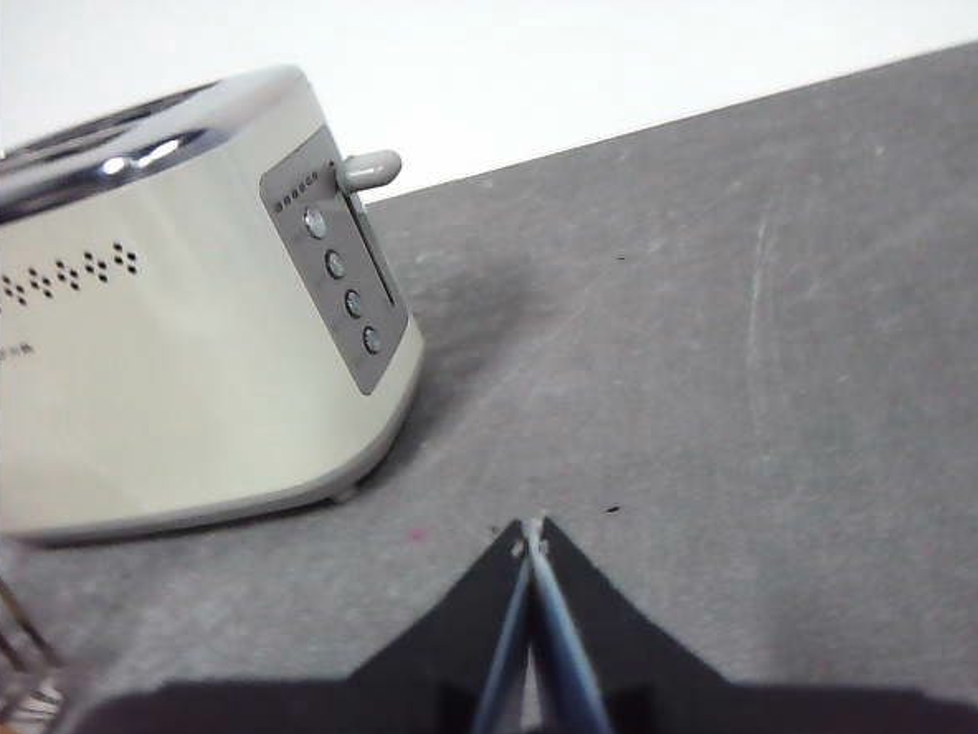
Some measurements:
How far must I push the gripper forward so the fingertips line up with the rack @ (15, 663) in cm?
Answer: 16.8 cm
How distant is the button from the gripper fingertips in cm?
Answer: 25.8 cm
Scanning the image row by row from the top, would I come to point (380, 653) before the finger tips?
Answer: no
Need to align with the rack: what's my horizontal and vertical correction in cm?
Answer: 23.6 cm to the left, then 16.5 cm down
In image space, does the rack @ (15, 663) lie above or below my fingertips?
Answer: below
